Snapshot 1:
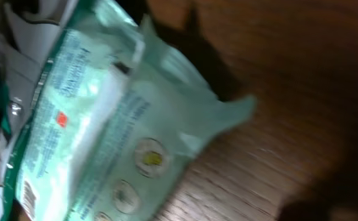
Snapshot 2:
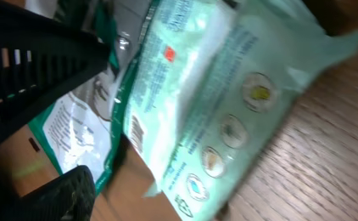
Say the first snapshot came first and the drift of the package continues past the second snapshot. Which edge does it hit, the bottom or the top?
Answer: the top
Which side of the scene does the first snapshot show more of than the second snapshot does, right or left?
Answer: right
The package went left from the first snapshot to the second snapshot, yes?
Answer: no
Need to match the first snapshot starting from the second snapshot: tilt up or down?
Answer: up
